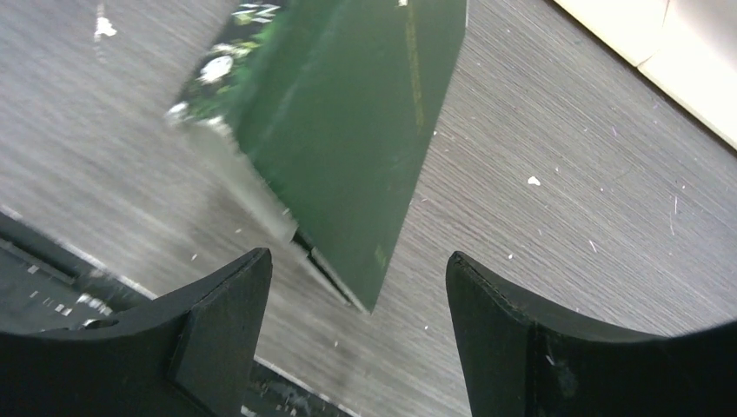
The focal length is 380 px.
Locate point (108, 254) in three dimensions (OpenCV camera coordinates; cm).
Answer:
(-11.6, 1.9, 16.9)

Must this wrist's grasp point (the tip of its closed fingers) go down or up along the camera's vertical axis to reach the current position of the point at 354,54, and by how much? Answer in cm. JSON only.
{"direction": "up", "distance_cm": 6.4}

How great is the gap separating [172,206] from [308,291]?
79mm

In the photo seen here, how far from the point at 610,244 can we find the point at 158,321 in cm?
30.4

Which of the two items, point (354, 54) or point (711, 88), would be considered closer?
point (354, 54)

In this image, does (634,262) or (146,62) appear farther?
(634,262)

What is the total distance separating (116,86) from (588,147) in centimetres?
32.6

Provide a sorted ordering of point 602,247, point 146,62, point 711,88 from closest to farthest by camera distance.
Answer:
point 146,62, point 602,247, point 711,88

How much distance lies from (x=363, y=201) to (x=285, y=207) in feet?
0.17

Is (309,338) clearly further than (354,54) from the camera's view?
Yes

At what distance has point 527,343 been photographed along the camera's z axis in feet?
0.25

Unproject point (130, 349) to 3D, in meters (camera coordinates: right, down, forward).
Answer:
(-0.038, 0.022, 0.061)

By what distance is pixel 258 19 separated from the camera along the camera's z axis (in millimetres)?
78

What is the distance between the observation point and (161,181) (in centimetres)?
18.5

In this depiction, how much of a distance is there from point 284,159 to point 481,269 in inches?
2.75

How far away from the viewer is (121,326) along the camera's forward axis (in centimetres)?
7.1

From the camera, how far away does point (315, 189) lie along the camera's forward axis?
10.5 cm

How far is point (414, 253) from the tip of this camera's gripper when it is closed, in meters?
0.08

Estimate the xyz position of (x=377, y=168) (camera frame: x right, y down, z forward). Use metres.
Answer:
(0.005, -0.017, 0.145)

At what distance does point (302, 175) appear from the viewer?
0.317 feet

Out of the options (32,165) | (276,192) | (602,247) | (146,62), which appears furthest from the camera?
(602,247)

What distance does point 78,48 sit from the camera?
0.19 meters

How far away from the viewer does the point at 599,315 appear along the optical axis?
25.7 cm

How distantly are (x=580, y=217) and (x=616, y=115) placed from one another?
0.382 feet

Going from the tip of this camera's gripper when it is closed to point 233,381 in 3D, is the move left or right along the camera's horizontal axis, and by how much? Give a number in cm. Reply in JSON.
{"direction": "left", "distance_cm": 3.5}

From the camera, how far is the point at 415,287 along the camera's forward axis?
0.709ft

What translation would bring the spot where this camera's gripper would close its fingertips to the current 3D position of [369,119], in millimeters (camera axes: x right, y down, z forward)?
(5, -50, -22)
